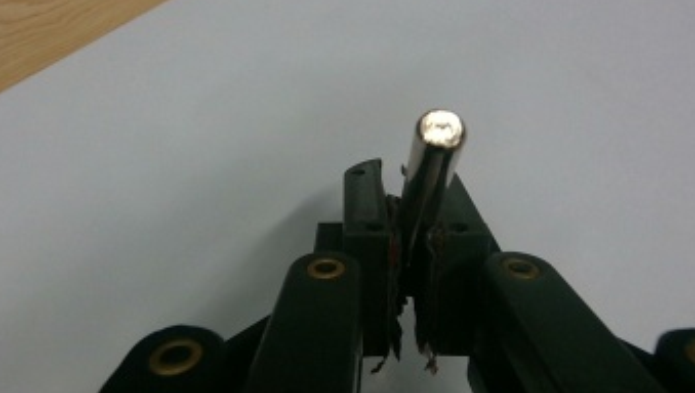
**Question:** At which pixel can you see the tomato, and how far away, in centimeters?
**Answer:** No tomato visible

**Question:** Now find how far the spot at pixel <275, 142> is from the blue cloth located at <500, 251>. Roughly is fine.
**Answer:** Not visible

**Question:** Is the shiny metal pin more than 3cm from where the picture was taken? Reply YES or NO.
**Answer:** YES

